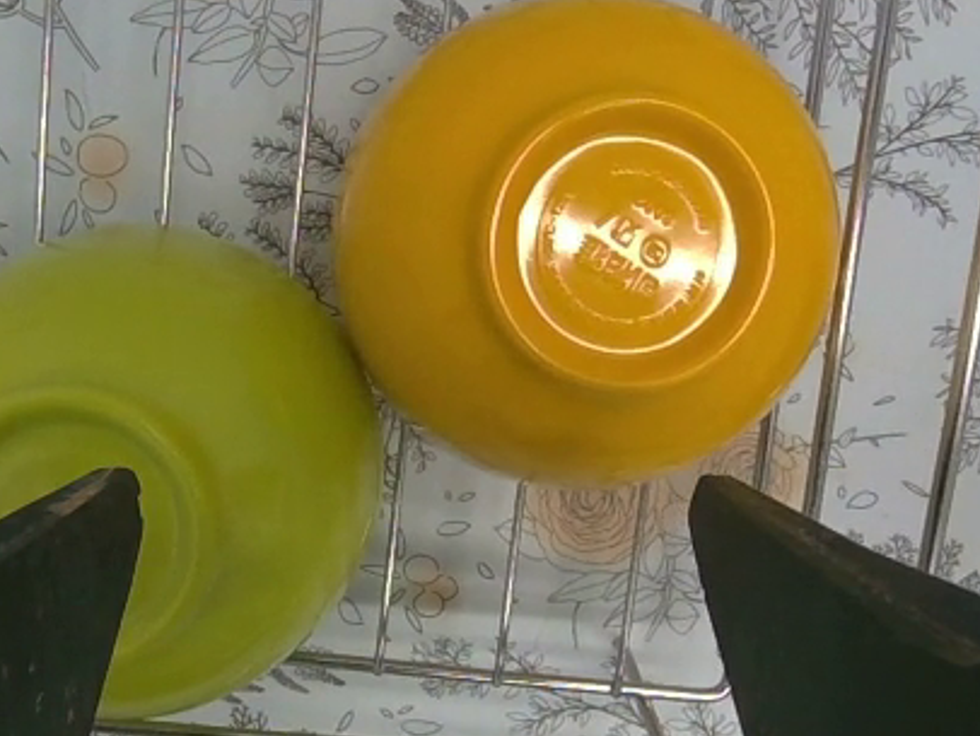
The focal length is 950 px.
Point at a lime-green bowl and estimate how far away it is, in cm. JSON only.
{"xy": [155, 351], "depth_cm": 17.2}
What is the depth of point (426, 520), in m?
0.26
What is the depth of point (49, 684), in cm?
11.6
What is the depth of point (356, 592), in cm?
25.7
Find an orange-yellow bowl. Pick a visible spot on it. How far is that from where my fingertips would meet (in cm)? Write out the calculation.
Where the fingertips would meet: pixel (414, 497), depth ~ 14.9 cm
Orange-yellow bowl: pixel (590, 228), depth ~ 16.3 cm
Ahead = object depth - fingertip depth = 16.3 - 14.9 = 1.4 cm
Right of the fingertips ~ 3.0 cm
Down from the fingertips ~ -4.5 cm
Distance = sqrt(ahead**2 + right**2 + down**2) = sqrt(1.4**2 + 3.0**2 + (-4.5)**2) = 5.6 cm
